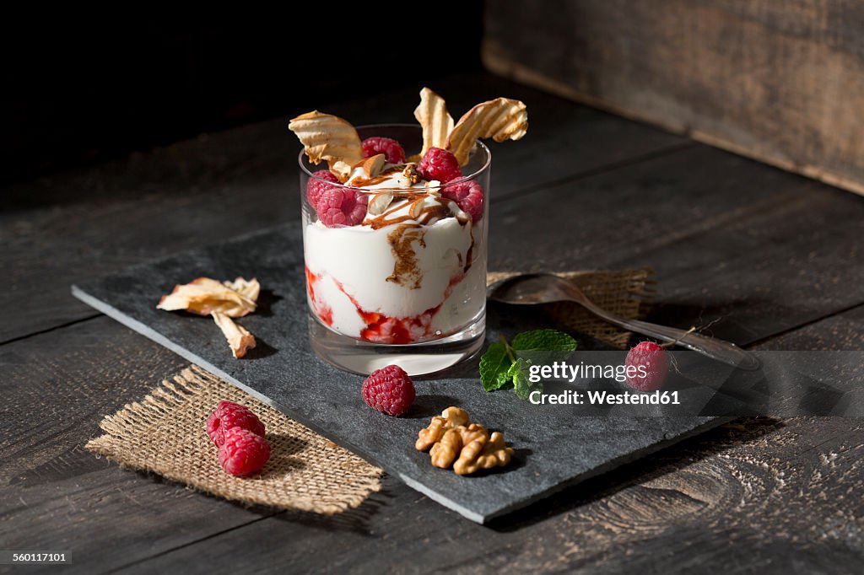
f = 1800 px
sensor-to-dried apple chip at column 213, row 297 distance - 82.0 centimetres.
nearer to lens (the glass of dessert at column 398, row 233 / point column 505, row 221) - The glass of dessert at column 398, row 233.
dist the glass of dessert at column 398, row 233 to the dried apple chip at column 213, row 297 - 14.0 centimetres.
